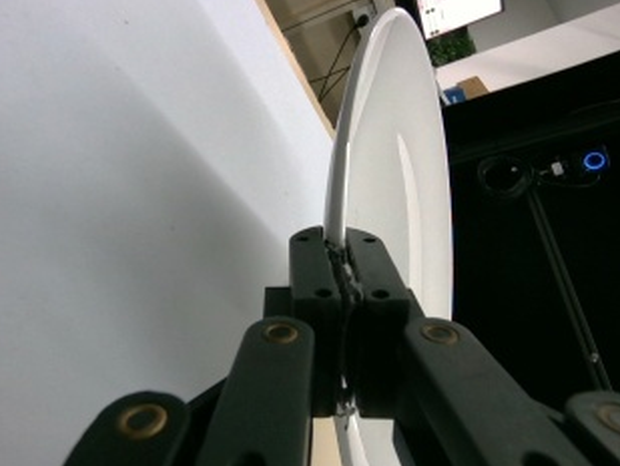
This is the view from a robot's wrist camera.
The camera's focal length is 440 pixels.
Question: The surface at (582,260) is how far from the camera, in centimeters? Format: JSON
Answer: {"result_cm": 98.4}

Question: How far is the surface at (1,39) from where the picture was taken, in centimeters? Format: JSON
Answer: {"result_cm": 12.2}

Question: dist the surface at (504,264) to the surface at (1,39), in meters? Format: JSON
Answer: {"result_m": 1.069}

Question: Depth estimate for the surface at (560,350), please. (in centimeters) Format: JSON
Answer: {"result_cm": 108.4}

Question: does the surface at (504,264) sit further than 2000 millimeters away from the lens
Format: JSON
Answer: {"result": false}

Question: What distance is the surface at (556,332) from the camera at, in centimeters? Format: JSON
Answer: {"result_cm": 106.8}

